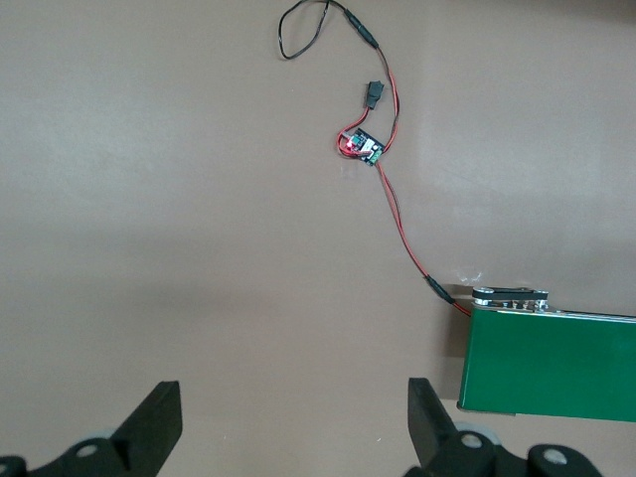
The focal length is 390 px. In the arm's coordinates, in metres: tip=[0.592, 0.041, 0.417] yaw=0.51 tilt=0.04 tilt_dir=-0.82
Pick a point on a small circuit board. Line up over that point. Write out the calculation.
Small circuit board: pixel (363, 144)
Spot straight below the gripper: (311, 247)
Error right in the image ≈ 0.078 m
Error up in the image ≈ 0.150 m
Image right, in the arm's axes = (cos(yaw), sin(yaw)) = (cos(0.51), sin(0.51)) = (0.873, 0.488)
Image up, in the arm's axes = (-sin(yaw), cos(yaw)) = (-0.488, 0.873)
Move = error right × image right + error up × image up = 0.078 × (0.873, 0.488) + 0.150 × (-0.488, 0.873) = (-0.005, 0.169) m
Goal = tip + move = (0.592, 0.041) + (-0.005, 0.169) = (0.587, 0.210) m
Distance to move = √((-0.005)² + 0.169²) = 0.169 m
Lined up before moving (within 0.02 m)? 0.169 ≥ 0.02, so no
